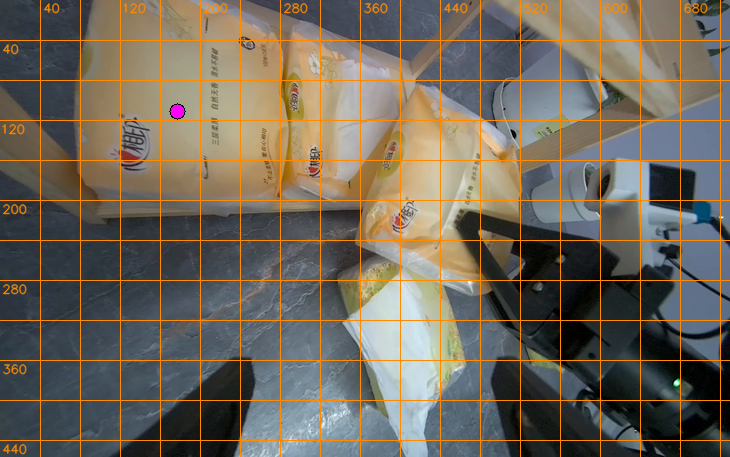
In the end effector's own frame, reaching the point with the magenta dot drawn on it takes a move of 10.9 centimeters to the left, 7.6 centimeters up and 9.6 centimeters forward.
